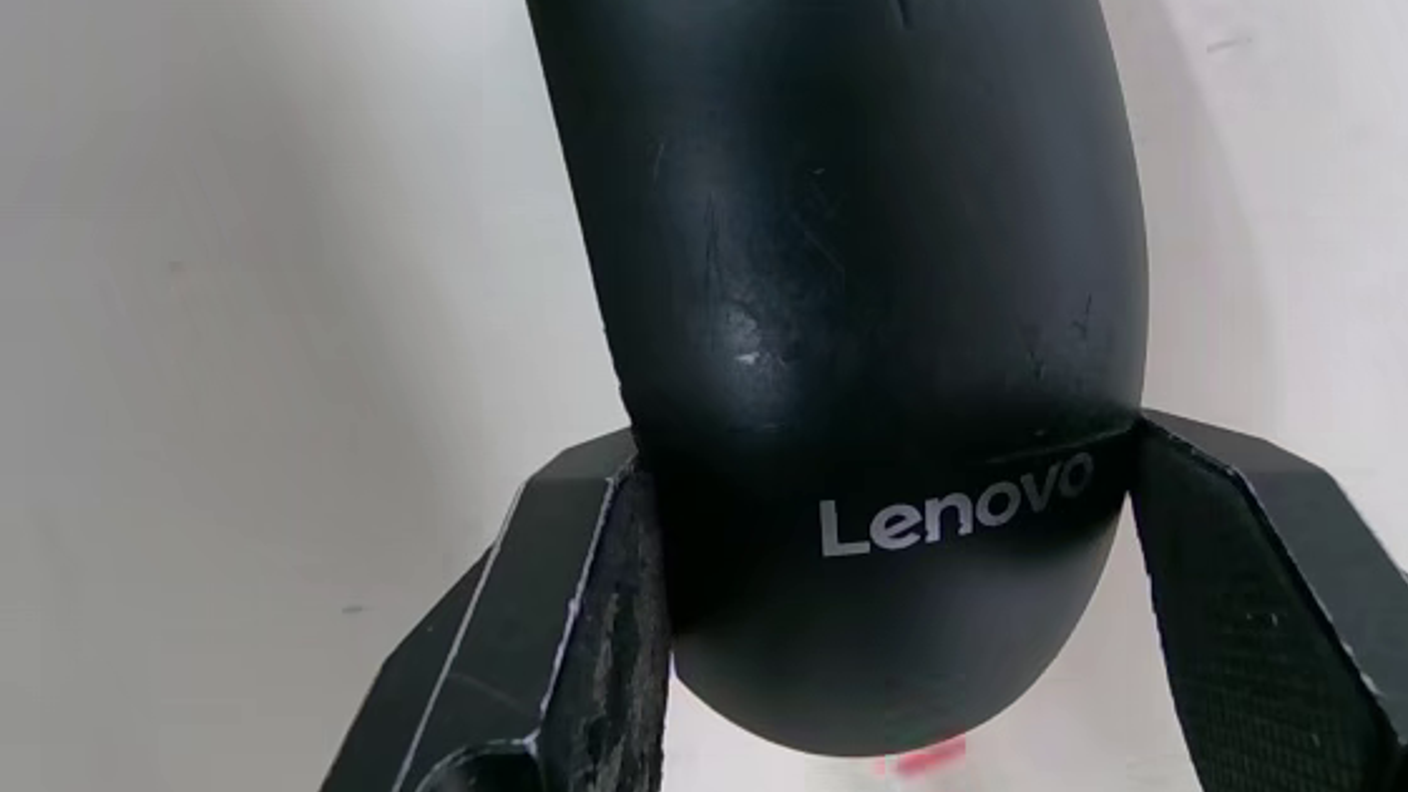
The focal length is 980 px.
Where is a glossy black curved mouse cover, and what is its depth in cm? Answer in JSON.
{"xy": [813, 1], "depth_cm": 7.9}
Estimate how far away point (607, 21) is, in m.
0.082
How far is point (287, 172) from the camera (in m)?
0.130
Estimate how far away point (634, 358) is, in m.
0.084
